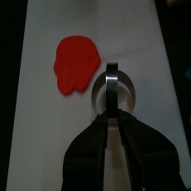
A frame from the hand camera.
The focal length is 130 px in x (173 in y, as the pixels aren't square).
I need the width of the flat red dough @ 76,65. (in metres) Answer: 0.085 m
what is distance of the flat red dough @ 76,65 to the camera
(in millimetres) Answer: 220 mm
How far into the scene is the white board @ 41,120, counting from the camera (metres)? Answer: 0.222 m
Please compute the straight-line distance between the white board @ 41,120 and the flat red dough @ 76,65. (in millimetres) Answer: 92 mm
